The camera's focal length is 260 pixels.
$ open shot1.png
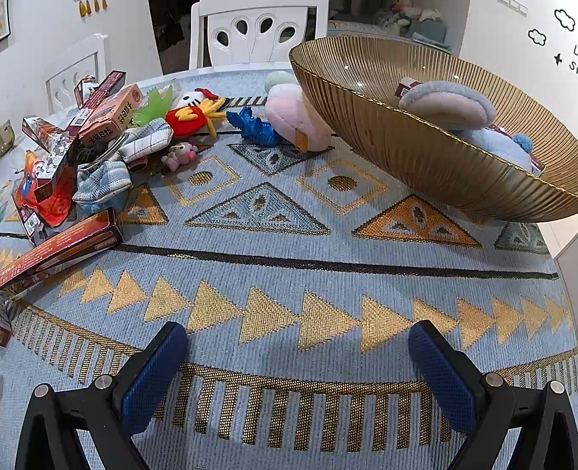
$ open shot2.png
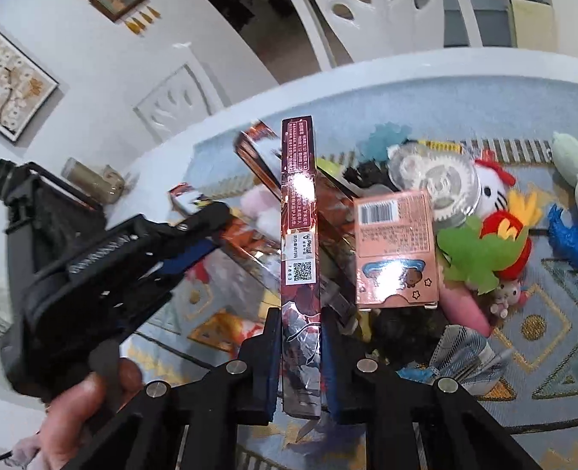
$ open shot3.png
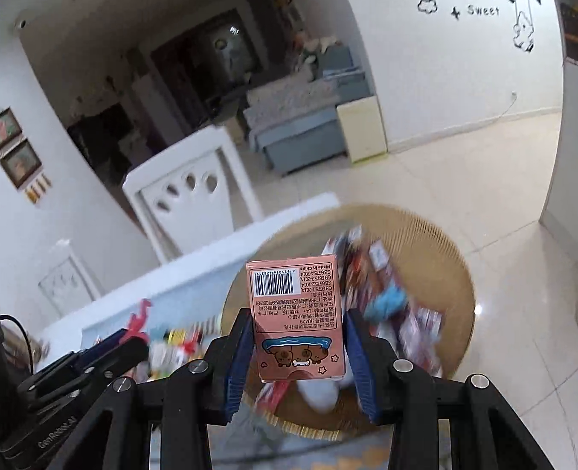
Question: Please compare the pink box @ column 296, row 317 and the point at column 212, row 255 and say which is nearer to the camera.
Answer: the pink box @ column 296, row 317

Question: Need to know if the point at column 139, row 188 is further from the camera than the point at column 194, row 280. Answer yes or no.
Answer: yes

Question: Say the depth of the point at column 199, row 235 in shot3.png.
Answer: about 0.78 meters

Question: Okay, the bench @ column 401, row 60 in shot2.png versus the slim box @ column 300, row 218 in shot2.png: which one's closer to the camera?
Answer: the slim box

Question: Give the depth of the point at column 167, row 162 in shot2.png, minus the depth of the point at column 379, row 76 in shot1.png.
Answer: 0.23 meters

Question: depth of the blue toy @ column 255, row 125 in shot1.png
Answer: about 0.19 meters

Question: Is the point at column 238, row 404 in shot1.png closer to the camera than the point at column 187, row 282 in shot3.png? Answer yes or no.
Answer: yes

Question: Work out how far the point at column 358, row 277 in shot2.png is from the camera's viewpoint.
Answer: about 0.13 meters

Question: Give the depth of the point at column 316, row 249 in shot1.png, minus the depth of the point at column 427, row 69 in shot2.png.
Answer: -0.09 meters

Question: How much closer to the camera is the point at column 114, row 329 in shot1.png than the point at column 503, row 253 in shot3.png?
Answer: 0.84 meters

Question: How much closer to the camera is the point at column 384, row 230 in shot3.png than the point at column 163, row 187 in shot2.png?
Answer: 0.12 meters

